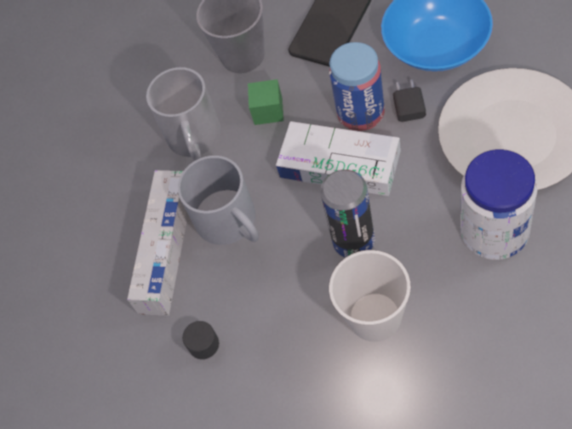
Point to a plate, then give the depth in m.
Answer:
(517, 122), 1.184 m

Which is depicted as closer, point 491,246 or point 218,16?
point 491,246

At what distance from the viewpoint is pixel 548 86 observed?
119.1 centimetres

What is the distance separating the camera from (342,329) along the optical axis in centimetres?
108.8

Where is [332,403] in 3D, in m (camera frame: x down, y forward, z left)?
(0.217, 1.047, -0.053)

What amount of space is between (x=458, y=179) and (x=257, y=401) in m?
0.38

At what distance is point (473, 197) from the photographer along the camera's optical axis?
1.00 metres

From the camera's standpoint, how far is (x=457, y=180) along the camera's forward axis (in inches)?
45.74

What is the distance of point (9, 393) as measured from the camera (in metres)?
1.11

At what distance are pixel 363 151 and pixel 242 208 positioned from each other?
0.17 m

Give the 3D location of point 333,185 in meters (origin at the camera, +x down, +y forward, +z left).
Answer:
(-0.032, 1.029, -0.053)

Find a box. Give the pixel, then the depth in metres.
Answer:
[159,247], 1.127 metres

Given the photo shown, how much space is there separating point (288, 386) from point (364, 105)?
1.202 ft

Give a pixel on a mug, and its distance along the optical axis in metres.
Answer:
[213, 193], 1.203 metres

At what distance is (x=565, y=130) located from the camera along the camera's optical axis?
1.16 m

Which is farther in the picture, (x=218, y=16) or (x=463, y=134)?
(x=218, y=16)

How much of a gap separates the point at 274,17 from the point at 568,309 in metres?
0.59

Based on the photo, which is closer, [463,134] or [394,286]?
[394,286]

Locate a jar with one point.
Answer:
(497, 203)

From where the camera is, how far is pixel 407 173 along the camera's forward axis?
117.8cm

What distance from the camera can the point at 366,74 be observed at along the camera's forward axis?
112.0cm
